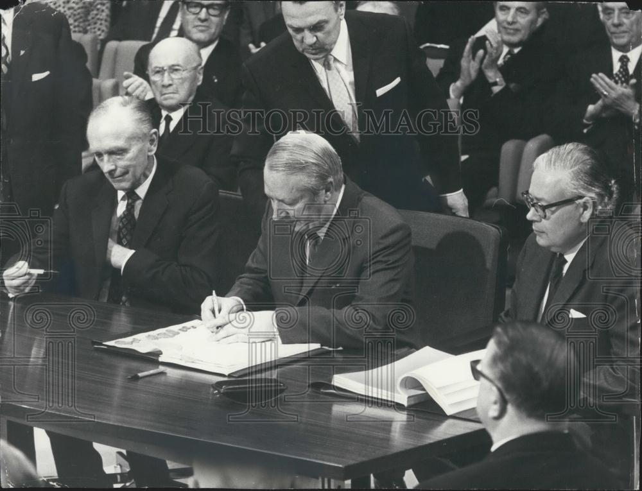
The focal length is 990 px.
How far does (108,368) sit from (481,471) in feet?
4.45

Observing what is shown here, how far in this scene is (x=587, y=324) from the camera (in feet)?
10.7

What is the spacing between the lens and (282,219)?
3598mm

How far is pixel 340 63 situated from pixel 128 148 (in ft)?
2.94

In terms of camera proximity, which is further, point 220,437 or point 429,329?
point 429,329

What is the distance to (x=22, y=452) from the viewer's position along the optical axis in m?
3.59

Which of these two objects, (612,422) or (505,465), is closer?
(505,465)

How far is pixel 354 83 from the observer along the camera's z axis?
3758mm

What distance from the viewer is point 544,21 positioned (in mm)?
3641

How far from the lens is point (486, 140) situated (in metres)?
3.73

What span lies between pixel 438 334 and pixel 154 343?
106 centimetres

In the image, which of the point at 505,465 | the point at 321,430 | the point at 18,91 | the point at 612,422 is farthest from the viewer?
the point at 18,91

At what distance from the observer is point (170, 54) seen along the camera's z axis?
3939mm

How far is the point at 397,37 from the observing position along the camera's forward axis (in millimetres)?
3746

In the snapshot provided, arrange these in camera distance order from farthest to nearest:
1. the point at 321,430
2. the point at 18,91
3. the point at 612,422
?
the point at 18,91 > the point at 612,422 > the point at 321,430

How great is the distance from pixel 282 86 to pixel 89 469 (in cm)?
157

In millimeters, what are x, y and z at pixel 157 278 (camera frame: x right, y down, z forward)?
(-638, 130, 3854)

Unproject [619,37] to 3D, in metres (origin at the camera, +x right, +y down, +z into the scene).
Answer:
(1.08, -0.75, 3.56)

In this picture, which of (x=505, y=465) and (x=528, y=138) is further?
(x=528, y=138)

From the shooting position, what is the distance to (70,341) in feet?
11.1

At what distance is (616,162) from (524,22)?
622 millimetres

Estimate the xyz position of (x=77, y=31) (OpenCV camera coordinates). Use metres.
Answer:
(-0.96, -0.84, 3.89)

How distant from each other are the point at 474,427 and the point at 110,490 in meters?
1.32
